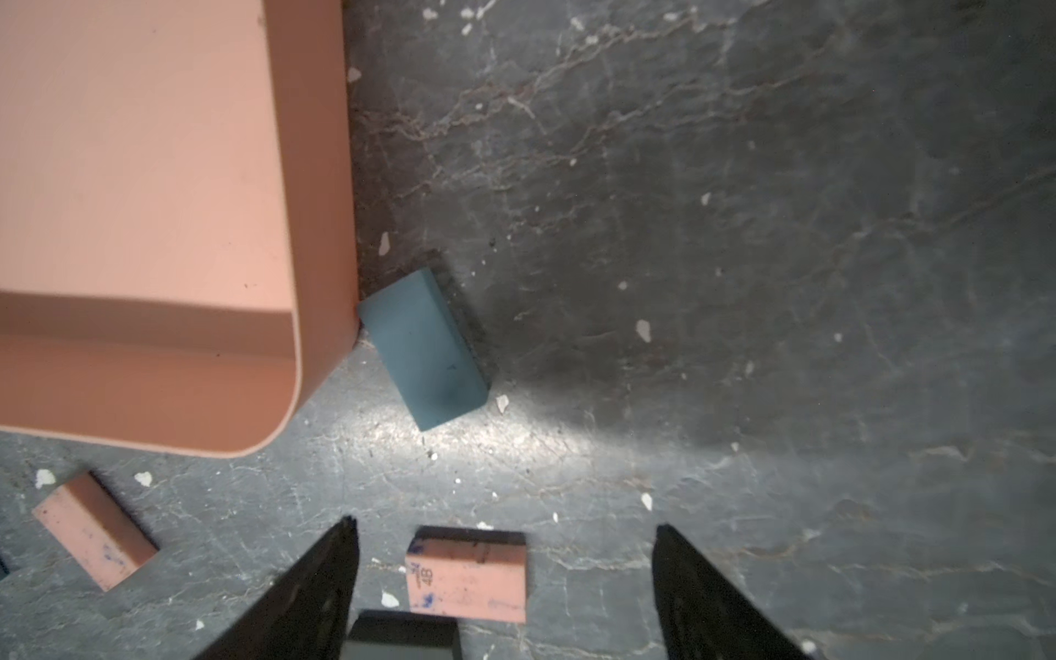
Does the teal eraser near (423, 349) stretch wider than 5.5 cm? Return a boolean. False
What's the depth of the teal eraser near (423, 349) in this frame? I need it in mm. Close to 116 mm.
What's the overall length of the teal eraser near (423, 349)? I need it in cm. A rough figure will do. It measures roughly 4 cm.
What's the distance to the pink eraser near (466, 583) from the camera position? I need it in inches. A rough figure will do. Roughly 5 in.
